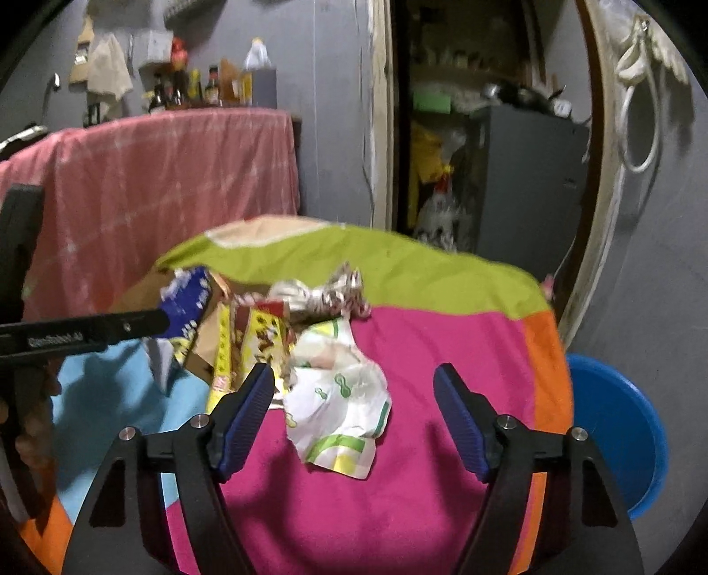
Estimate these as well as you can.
Which one is farther, camera-wise: point column 330, row 74 or point column 419, row 519?
Answer: point column 330, row 74
Which one is farther, camera-wise: point column 434, row 287 or point column 223, row 236?
Answer: point column 223, row 236
Which one is farther, camera-wise: point column 389, row 400 or point column 514, row 182?
Answer: point column 514, row 182
What's the depth to point column 244, row 438, in inches? Digits only.
Answer: 2.9
